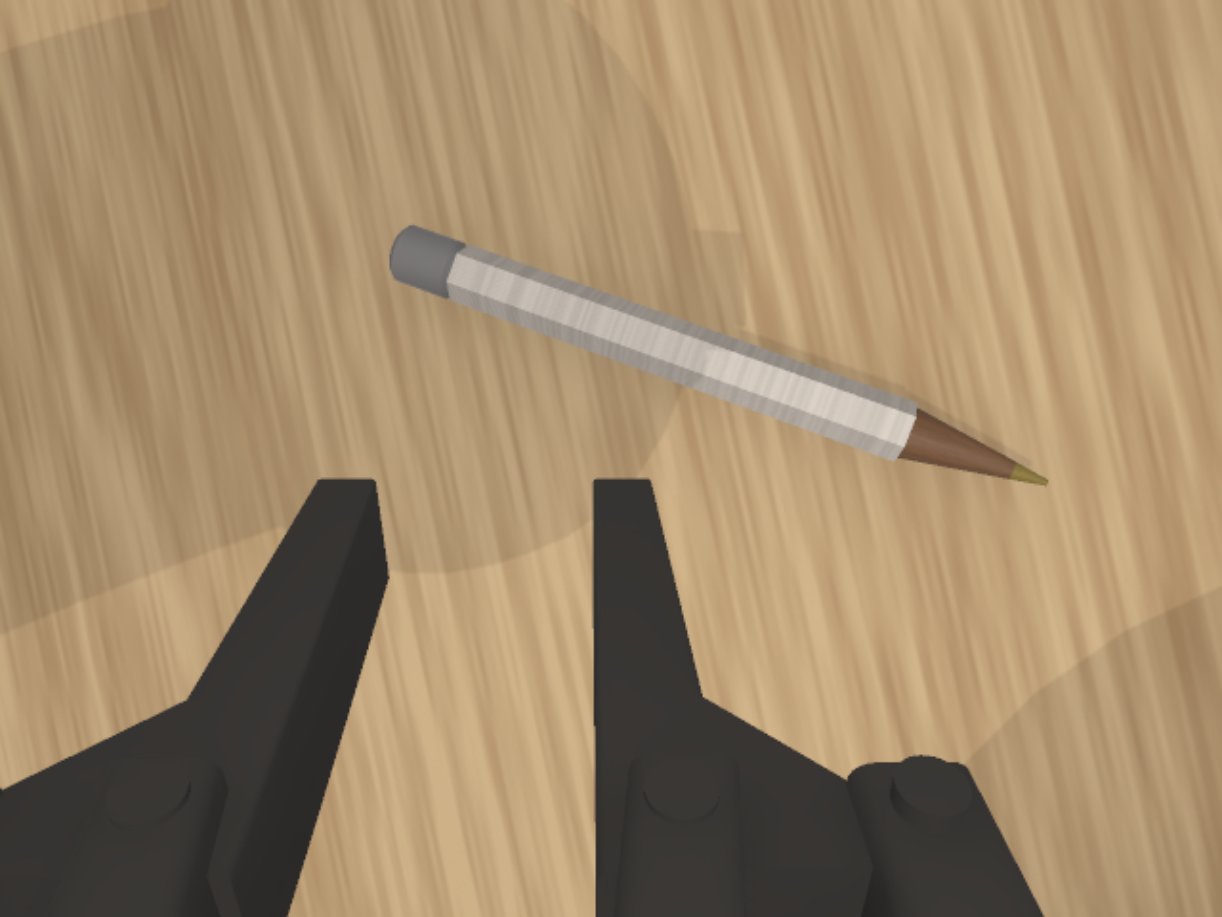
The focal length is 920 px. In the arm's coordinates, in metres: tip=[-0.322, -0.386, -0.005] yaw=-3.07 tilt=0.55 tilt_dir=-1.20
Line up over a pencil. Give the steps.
Pencil: pixel (692, 356)
Spot straight below the gripper: (600, 493)
Offset right in the image ≈ 0.017 m
Offset up in the image ≈ 0.023 m
Image right, in the arm's axes = (cos(yaw), sin(yaw)) = (cos(-3.07), sin(-3.07)) = (-0.997, -0.072)
Image up, in the arm's axes = (-sin(yaw), cos(yaw)) = (0.072, -0.997)
Move = offset right × image right + offset up × image up = 0.017 × (-0.997, -0.072) + 0.023 × (0.072, -0.997) = (-0.015, -0.024) m
Goal = tip + move = (-0.322, -0.386) + (-0.015, -0.024) = (-0.337, -0.410) m
Distance to move = √((-0.015)² + (-0.024)²) = 0.028 m
Lined up before the move (within 0.02 m)? 0.028 ≥ 0.02, so no
